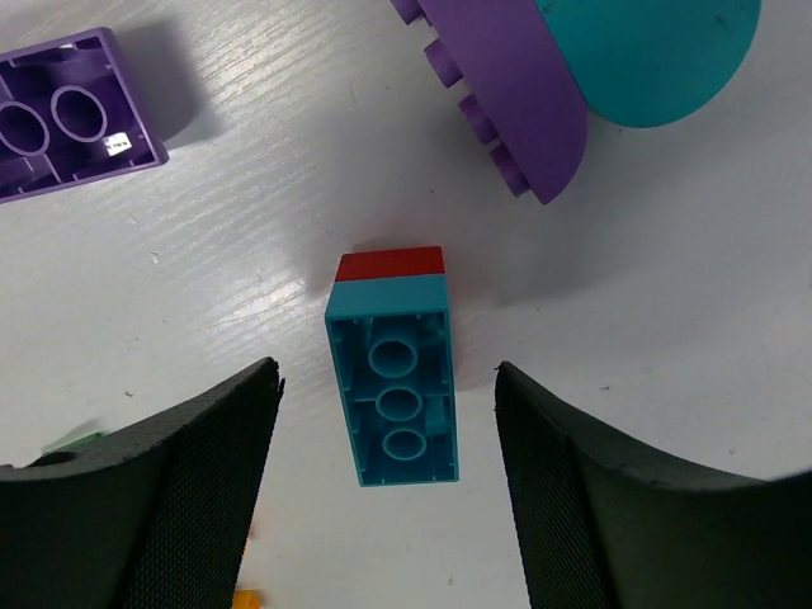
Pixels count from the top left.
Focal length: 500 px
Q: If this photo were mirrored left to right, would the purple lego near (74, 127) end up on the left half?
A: no
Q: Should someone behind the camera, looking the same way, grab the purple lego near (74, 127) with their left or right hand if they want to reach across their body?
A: right
